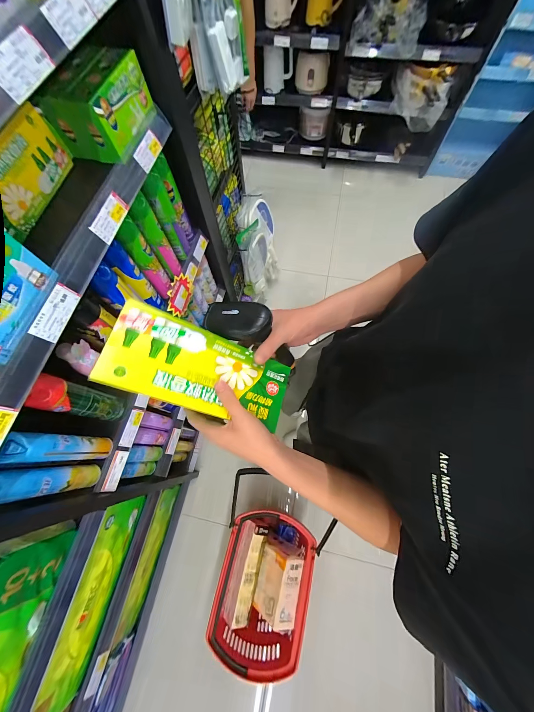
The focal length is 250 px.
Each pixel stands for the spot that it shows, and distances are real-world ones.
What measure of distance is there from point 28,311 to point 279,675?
120.8 cm

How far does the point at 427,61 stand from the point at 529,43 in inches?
20.02

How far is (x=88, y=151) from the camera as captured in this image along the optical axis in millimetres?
520

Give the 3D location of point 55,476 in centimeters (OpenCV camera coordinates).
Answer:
(-43.4, 24.8, 51.9)

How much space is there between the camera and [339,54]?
150.6 centimetres

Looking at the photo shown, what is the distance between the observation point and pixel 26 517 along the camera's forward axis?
432 mm

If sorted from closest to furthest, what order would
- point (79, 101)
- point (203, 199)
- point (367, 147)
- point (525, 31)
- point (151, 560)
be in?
point (79, 101), point (203, 199), point (151, 560), point (525, 31), point (367, 147)

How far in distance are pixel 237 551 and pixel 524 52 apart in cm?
293.6

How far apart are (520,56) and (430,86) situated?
1.527ft

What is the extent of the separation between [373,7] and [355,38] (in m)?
0.124

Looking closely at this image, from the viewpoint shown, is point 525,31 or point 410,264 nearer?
point 410,264

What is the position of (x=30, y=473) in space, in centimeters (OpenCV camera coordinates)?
(-44.2, 22.0, 47.2)

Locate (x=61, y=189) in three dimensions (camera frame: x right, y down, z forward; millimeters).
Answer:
(-420, -340, 516)

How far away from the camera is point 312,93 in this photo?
1.754m

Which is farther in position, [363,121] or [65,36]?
[363,121]

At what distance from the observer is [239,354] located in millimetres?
368

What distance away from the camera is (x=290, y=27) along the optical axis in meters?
1.499

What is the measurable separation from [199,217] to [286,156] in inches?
65.44

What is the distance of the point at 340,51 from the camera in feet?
4.923

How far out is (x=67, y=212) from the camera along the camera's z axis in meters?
0.528

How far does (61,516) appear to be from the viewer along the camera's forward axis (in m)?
0.494

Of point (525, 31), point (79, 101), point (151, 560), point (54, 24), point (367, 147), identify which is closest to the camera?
point (54, 24)

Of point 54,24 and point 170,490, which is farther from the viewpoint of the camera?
point 170,490
